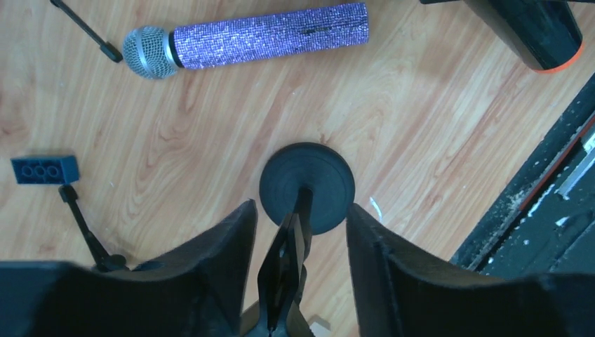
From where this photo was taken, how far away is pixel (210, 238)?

95 millimeters.

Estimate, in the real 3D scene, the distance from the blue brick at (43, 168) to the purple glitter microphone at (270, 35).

309 millimeters.

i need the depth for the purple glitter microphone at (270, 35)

282 millimeters.

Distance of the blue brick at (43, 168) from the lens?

352 millimeters.

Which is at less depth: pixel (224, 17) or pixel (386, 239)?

Pixel (386, 239).

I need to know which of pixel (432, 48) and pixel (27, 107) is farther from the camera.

Pixel (27, 107).

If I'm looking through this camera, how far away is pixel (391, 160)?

340 millimeters.

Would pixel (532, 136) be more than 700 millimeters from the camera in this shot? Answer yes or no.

No.

